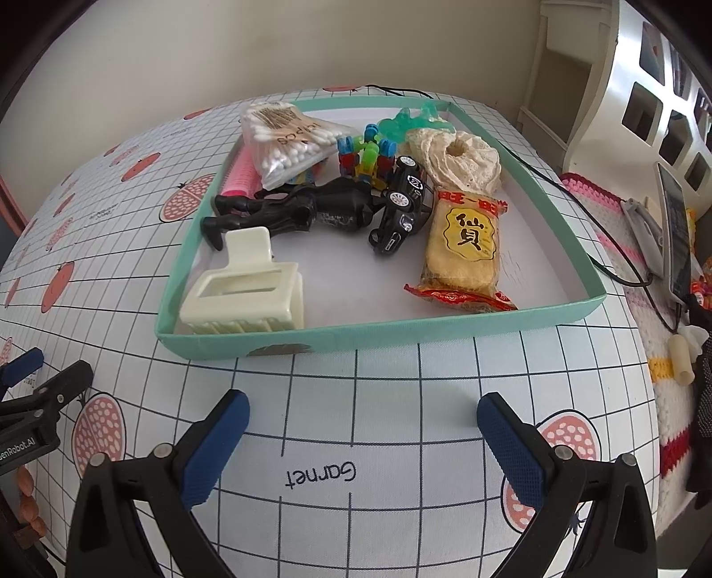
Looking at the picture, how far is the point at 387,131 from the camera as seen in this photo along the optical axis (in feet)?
0.59

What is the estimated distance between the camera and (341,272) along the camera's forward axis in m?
0.15

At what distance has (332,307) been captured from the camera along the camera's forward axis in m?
0.14

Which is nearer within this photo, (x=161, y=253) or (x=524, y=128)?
(x=161, y=253)

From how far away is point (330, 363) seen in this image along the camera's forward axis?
0.406ft

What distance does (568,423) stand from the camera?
0.10m

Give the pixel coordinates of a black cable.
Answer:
(592, 262)

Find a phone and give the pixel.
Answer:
(676, 235)

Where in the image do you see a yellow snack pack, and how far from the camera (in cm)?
[462,249], 12.0 cm

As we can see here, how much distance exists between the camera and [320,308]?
0.14m

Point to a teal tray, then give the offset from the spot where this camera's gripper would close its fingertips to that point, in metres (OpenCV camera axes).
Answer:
(444, 331), offset (0.034, -0.029, -0.017)

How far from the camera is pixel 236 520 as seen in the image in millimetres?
85

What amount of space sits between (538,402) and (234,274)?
16.1 cm

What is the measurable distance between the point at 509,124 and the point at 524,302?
0.36 meters

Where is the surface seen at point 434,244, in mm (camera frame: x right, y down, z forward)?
(35, -33, 126)

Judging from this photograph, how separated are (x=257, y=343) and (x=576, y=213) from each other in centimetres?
28.8

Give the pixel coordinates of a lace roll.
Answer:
(459,161)

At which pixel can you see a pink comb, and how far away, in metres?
[238, 175], 0.160 metres

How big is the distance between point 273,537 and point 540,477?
0.10 metres

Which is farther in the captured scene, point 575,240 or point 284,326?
point 575,240

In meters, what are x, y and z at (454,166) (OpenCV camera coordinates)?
(0.068, -0.107, 0.170)

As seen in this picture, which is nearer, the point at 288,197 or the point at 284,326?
the point at 284,326

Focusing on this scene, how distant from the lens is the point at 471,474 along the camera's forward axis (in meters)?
0.10
